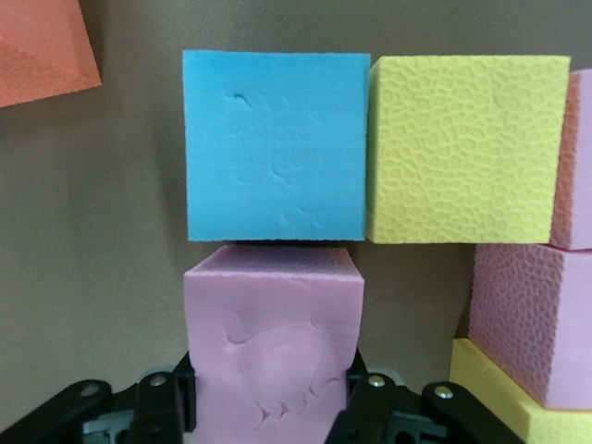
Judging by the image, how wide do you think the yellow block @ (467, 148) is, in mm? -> 60 millimeters
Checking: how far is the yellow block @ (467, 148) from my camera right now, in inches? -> 4.4 inches
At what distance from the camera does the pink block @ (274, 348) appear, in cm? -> 12.0 centimeters
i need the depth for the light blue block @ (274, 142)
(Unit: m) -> 0.112 meters
